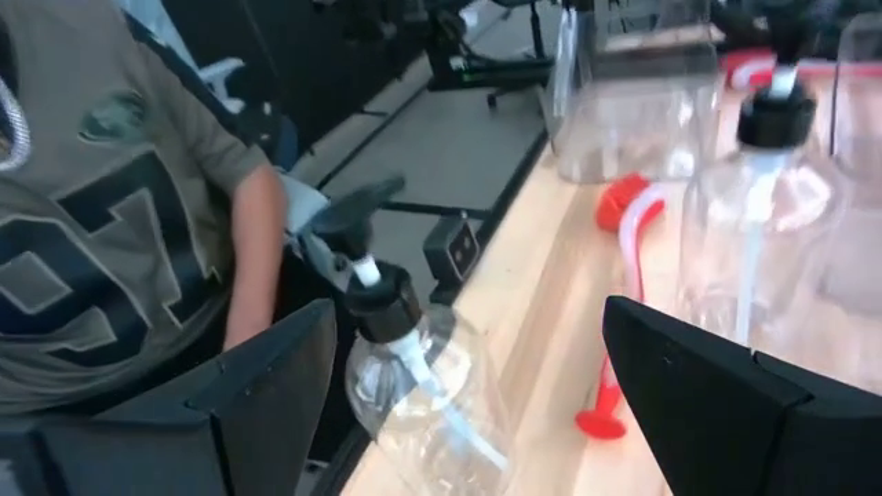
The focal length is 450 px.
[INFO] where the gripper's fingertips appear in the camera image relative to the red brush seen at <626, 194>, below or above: below
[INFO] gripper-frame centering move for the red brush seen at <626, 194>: right 16.1cm, then down 4.5cm
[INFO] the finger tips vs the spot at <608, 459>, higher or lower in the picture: higher
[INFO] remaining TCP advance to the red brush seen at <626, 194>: 30.5cm
